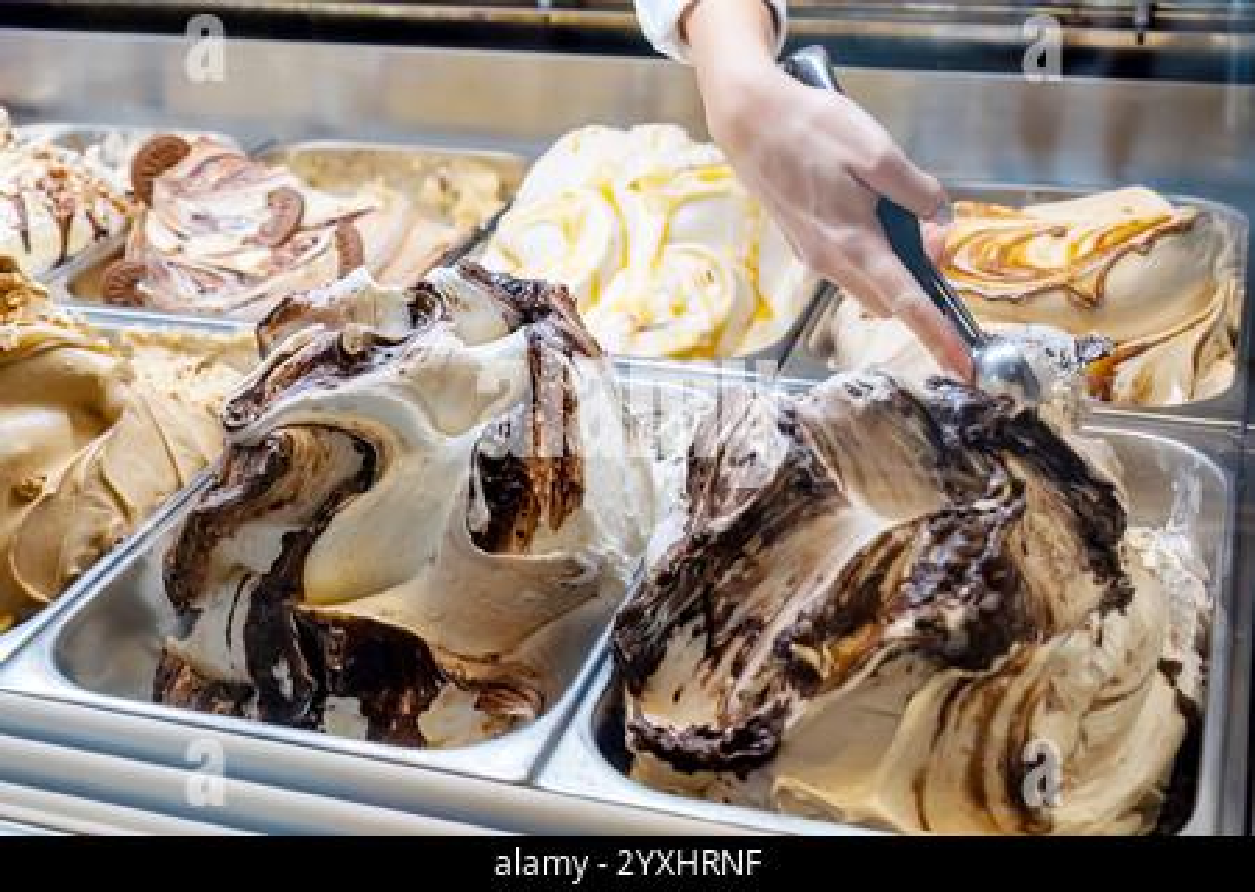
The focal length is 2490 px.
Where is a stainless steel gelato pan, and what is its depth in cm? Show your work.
Pixel: (1153, 503)
Opposite edges: (545, 787), (1231, 570)
Span in the image = √((1231 - 545)² + (787 - 570)²) = 720 px
Real span ≈ 20.0 cm
Distance from the camera = focal length · real span / span in the image = 2490 · 20.0 / 720 = 69.2 cm
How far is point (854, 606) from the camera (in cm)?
58.8
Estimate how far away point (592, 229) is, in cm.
88.1
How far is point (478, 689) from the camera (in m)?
0.643
